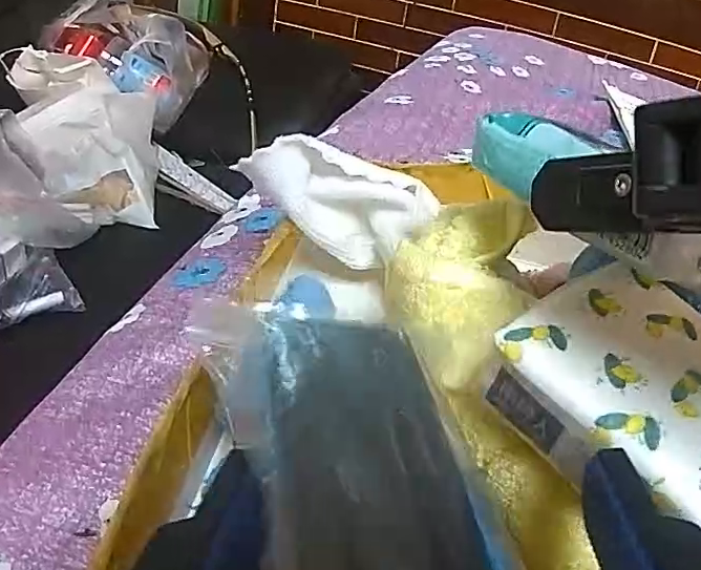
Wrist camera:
Prompt: Let me know the depth of point x=199, y=168. Give it in centimetres.
Response: 104.2 centimetres.

Prompt: what depth is point x=694, y=412 at
Give it in centimetres.
Response: 11.8 centimetres.

Prompt: Kindly provide the distance between point x=199, y=168 and point x=570, y=253. Give it in centimetres.
Response: 93.0 centimetres.

Prompt: Estimate how far from the lens point x=570, y=253 is. Give it in centimetres.
Response: 18.7 centimetres.

Prompt: Please report the distance between the lens and point x=174, y=425. Give it in centimetres.
Response: 15.6 centimetres.

